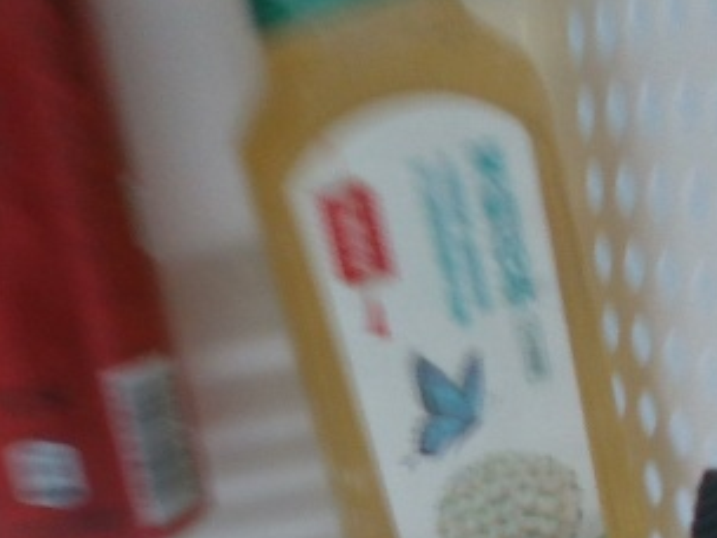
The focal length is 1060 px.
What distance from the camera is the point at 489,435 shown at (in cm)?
20.4

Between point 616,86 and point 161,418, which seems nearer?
point 161,418

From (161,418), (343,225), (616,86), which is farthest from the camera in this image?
(616,86)

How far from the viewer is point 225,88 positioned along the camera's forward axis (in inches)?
10.21

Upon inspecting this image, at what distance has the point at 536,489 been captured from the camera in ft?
0.676

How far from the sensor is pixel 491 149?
0.199 m

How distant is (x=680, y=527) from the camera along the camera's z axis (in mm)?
291

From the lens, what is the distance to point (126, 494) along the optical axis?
0.222m

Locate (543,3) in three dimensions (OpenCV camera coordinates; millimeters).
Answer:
(44, -64, 268)

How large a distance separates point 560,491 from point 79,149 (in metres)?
0.118

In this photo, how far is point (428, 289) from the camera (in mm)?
199

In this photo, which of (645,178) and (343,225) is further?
(645,178)

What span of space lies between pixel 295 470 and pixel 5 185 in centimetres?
11.0

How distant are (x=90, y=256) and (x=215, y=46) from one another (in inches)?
2.68

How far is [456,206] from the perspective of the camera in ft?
0.649

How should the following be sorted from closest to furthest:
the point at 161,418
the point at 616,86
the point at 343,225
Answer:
the point at 343,225
the point at 161,418
the point at 616,86

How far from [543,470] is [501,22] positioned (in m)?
0.114

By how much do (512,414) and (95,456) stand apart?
8.6 centimetres

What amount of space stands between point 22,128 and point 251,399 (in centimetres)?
9.6

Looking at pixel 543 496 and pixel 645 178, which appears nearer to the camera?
pixel 543 496

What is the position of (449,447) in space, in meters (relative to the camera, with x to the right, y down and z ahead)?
(0.017, 0.034, 0.204)

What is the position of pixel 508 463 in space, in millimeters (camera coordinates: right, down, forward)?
(28, 37, 205)

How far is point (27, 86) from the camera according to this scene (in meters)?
0.211
